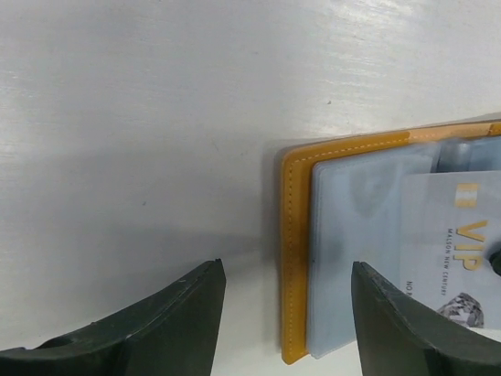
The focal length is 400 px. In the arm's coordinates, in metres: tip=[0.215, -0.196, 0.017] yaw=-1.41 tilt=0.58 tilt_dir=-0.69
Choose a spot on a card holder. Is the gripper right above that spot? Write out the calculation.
Card holder: at (298, 162)
Going straight down, the gripper lands at: (275, 252)
Offset right in the picture ≈ 0.009 m
Offset up in the picture ≈ 0.037 m
Picture right, in the arm's axes = (cos(yaw), sin(yaw)) = (cos(-1.41), sin(-1.41)) = (0.160, -0.987)
Picture up, in the arm's axes = (-sin(yaw), cos(yaw)) = (0.987, 0.160)
Move = offset right * picture right + offset up * picture up = 0.009 * (0.160, -0.987) + 0.037 * (0.987, 0.160) = (0.038, -0.003) m
Goal = tip + move = (0.215, -0.196) + (0.038, -0.003) = (0.253, -0.199) m
Length of the move = sqrt(0.038^2 + (-0.003)^2) = 0.038 m
Lined up (within 0.02 m)? 0.038 >= 0.02, so no
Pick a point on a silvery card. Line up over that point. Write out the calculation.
Silvery card: at (467, 209)
Going straight down, the gripper lands at: (275, 252)
Offset right in the picture ≈ 0.083 m
Offset up in the picture ≈ 0.008 m
Picture right, in the arm's axes = (cos(yaw), sin(yaw)) = (cos(-1.41), sin(-1.41)) = (0.160, -0.987)
Picture up, in the arm's axes = (-sin(yaw), cos(yaw)) = (0.987, 0.160)
Move = offset right * picture right + offset up * picture up = 0.083 * (0.160, -0.987) + 0.008 * (0.987, 0.160) = (0.021, -0.081) m
Goal = tip + move = (0.215, -0.196) + (0.021, -0.081) = (0.236, -0.277) m
Length of the move = sqrt(0.021^2 + (-0.081)^2) = 0.084 m
Already lined up (within 0.02 m)? 0.084 >= 0.02, so no
